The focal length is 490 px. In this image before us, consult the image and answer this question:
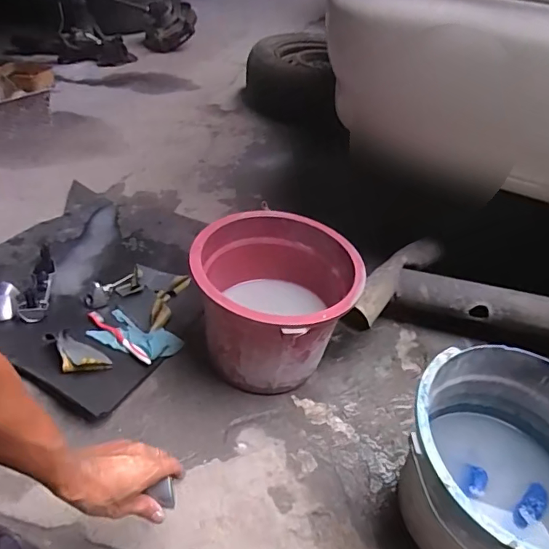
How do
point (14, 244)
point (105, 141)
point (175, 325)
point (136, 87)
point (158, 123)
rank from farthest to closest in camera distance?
point (136, 87) > point (158, 123) > point (105, 141) > point (14, 244) > point (175, 325)

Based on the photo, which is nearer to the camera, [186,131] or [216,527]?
[216,527]

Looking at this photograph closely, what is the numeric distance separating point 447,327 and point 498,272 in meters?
0.15

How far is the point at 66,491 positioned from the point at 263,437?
37.5 cm

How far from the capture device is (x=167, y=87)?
7.068ft

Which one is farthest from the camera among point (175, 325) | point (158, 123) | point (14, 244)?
point (158, 123)

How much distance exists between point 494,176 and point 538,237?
140 mm

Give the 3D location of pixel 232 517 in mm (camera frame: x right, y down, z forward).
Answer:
(-58, 337, 675)

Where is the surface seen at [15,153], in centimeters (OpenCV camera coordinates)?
(-85.8, -40.1, 161.5)

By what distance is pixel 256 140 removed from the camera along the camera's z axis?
1693mm

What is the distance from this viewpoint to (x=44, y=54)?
8.017ft

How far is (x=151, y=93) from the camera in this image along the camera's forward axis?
6.961 ft

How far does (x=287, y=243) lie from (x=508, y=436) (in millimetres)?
470

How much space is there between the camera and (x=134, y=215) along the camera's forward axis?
1.27 meters

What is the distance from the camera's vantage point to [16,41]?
7.960ft

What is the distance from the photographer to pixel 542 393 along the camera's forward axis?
2.261ft

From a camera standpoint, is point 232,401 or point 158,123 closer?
point 232,401

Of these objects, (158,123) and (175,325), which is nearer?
(175,325)

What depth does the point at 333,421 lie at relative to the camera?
0.83 metres

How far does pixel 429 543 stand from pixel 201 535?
0.31m

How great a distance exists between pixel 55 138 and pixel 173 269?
2.759 feet

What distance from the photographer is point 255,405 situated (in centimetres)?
82.9

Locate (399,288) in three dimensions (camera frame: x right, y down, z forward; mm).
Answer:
(246, 28, 955)
